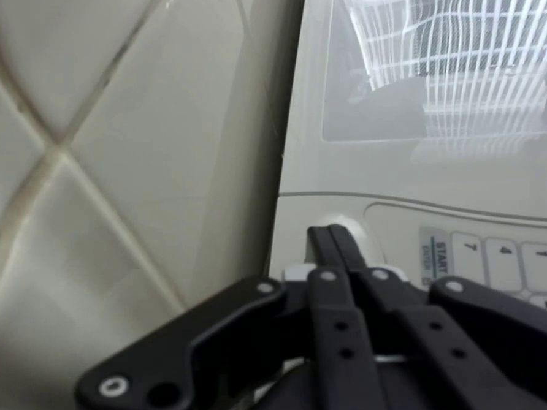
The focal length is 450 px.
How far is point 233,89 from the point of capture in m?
0.218

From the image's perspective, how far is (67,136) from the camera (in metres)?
0.104

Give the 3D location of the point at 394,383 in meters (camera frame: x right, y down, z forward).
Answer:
(0.023, 0.035, 0.089)

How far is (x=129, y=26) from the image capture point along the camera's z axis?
0.131 metres

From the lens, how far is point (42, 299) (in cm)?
9.3

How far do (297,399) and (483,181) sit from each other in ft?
0.495

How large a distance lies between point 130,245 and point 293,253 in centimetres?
9.3

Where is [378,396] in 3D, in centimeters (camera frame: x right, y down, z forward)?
(1.7, 3.2, 7.5)

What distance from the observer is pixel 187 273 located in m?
0.163

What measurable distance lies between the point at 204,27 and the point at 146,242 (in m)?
0.099

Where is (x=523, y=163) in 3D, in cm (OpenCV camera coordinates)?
(10.6, -1.8, 20.0)

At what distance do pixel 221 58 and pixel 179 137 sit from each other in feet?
0.198

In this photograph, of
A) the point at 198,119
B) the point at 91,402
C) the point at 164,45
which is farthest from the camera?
the point at 198,119

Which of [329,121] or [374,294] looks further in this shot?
[329,121]

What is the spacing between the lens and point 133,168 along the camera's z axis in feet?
0.432

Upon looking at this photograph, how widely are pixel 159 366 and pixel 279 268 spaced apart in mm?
118

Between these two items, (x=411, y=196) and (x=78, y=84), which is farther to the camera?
(x=411, y=196)

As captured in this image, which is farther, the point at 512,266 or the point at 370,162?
the point at 370,162

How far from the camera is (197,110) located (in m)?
0.177

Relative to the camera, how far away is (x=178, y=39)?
163 millimetres

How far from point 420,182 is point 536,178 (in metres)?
0.044

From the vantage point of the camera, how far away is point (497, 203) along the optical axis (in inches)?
7.56

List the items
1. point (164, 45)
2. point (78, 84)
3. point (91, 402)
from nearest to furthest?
point (91, 402), point (78, 84), point (164, 45)
